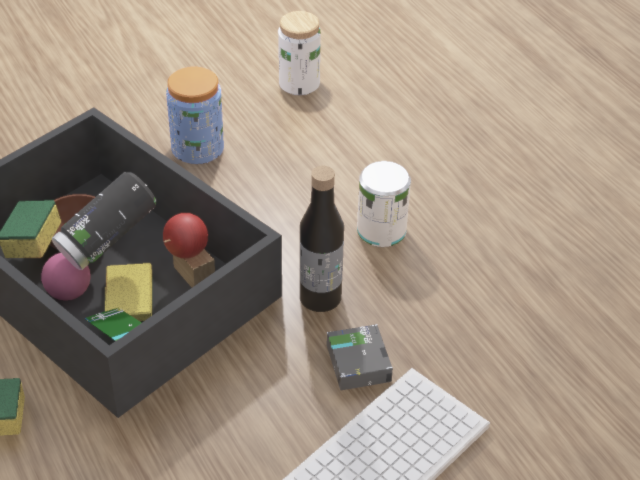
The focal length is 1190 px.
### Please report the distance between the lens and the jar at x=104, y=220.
1.59 m

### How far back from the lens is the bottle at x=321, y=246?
1.57 m

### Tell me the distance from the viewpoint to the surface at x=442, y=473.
1.47 m

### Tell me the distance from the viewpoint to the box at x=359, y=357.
1.57 m

